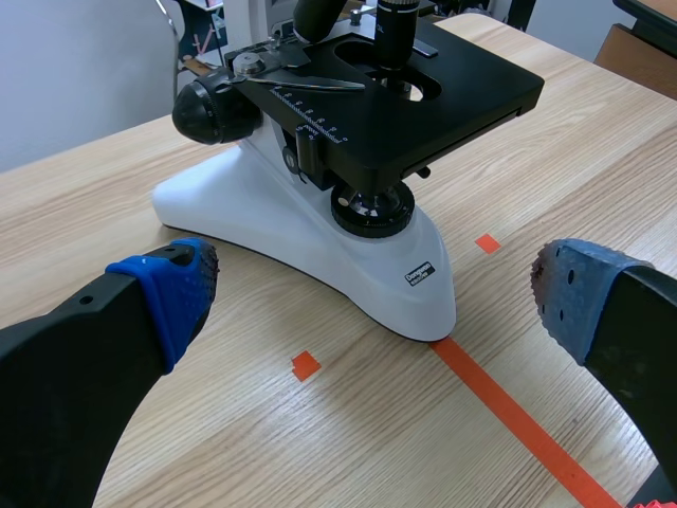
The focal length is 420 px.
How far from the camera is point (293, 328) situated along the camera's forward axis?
0.345m

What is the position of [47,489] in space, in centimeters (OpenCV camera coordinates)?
(-4.7, 3.6, 6.5)

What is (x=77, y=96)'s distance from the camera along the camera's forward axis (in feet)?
3.959

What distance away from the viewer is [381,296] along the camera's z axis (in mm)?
310

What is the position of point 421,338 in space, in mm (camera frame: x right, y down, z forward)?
(62, 60, 324)

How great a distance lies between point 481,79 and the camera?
9.42 inches

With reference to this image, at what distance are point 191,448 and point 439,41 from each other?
319 mm

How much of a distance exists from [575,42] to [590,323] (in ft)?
6.986

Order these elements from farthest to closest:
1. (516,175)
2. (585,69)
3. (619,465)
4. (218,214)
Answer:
(585,69), (516,175), (218,214), (619,465)

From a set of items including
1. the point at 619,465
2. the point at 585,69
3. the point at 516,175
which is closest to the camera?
the point at 619,465

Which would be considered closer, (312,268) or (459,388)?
(459,388)

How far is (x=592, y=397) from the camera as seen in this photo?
1.027 ft

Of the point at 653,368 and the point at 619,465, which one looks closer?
the point at 653,368

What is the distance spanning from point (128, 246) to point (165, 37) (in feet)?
4.205

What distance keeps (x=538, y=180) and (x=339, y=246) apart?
0.932ft

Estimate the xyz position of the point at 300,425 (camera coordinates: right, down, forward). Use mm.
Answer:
(-29, 118, 297)

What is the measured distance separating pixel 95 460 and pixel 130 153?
1.600 ft

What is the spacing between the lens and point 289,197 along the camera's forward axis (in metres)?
0.351

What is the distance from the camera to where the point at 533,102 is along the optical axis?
243 millimetres

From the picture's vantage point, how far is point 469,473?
0.279m

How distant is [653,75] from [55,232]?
103.2 cm

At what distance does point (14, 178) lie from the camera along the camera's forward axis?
1.502ft

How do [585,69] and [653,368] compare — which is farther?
[585,69]
